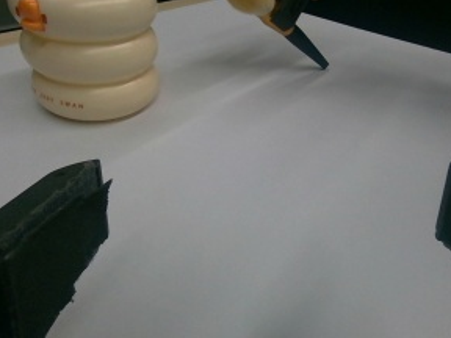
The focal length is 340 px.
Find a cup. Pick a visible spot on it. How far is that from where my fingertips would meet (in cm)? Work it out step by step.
Where the fingertips would meet: at (270, 172), depth ≈ 11.4 cm
Cup: at (83, 8), depth ≈ 22.2 cm
Forward = object depth − fingertip depth = 22.2 − 11.4 = 10.8 cm
Right of the fingertips ≈ -11.3 cm
Down from the fingertips ≈ -10.1 cm
Distance = √(forward² + right² + down²) = √(10.8² + (-11.3)² + (-10.1)²) = 18.6 cm
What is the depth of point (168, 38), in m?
0.44
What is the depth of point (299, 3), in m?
0.31
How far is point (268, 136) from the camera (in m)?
0.29
